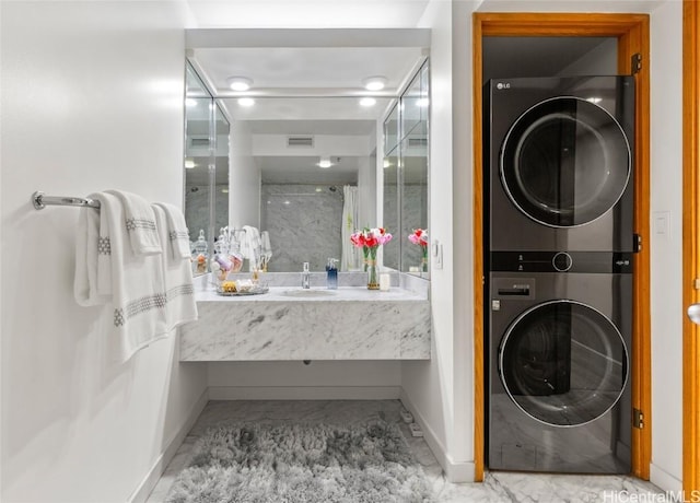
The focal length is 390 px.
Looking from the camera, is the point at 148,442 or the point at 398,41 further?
the point at 398,41

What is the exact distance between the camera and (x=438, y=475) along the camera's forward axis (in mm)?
1843

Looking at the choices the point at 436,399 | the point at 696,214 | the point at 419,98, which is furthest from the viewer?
the point at 419,98

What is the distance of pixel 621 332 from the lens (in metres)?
1.84

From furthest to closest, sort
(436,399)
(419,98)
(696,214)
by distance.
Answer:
1. (419,98)
2. (436,399)
3. (696,214)

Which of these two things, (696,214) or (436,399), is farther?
(436,399)

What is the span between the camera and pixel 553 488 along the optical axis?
1744 millimetres

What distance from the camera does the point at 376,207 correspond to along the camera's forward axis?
110 inches

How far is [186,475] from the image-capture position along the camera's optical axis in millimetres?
1790

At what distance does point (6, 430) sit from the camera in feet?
2.93

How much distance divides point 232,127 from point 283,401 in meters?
1.93

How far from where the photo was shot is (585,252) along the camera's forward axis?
183 cm

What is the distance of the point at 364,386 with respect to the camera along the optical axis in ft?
9.05

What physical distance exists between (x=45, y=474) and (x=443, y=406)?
1521 millimetres

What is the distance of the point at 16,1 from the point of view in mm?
925

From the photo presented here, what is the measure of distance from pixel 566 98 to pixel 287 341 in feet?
5.85

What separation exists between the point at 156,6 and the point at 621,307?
8.32 feet

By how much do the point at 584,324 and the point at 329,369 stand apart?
1.61 m

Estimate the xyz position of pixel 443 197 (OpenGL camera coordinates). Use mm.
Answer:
(456, 264, -1921)

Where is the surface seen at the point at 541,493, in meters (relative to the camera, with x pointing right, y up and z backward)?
(0.83, -1.05, -1.71)

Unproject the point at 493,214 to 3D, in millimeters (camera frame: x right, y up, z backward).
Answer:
(664, 169, -1819)

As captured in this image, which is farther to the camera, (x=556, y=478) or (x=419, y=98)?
(x=419, y=98)

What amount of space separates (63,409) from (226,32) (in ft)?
6.63
